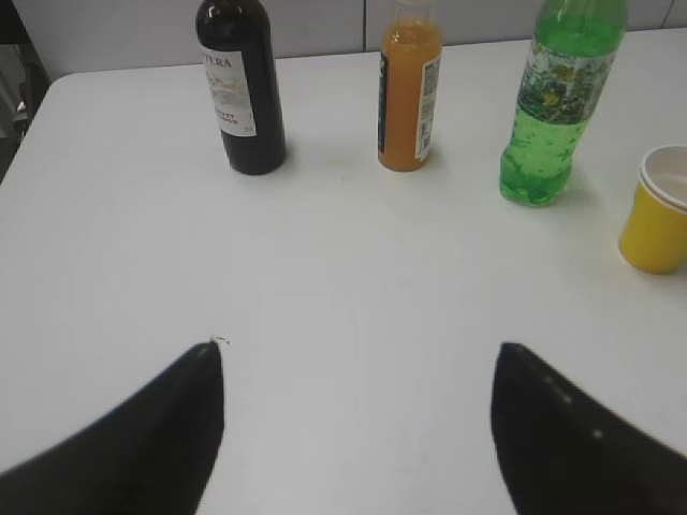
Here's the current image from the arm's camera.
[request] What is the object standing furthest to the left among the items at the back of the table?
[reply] It is a dark bottle with a pale label, resembling a wine bottle.
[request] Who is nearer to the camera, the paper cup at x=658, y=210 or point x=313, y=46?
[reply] paper cup at x=658, y=210
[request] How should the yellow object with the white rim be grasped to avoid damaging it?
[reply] It should be gripped gently around its sides so that it is not crushed.
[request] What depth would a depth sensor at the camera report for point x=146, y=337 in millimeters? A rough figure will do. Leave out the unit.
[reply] 391
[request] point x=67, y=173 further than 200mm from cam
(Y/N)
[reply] Y
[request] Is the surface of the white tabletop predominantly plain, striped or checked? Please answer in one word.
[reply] Plain
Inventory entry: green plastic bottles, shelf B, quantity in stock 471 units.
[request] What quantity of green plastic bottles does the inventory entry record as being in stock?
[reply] The inventory entry records 471 units in stock.
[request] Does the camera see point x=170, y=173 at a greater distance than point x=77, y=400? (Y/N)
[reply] Y
